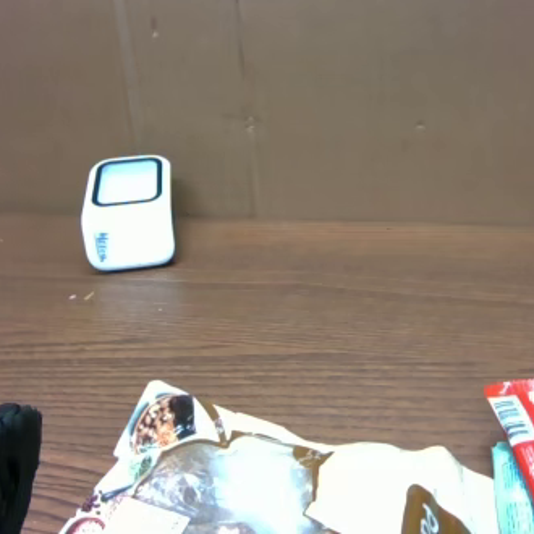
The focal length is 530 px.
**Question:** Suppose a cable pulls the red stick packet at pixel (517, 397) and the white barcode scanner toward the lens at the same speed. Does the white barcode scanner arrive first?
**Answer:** no

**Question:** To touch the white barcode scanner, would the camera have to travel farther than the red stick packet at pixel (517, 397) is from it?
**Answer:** yes

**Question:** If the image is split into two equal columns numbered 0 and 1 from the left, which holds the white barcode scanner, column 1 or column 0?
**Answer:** column 0

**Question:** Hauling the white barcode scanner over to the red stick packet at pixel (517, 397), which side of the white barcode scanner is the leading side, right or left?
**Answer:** right

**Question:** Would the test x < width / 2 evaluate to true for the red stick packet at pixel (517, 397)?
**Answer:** no

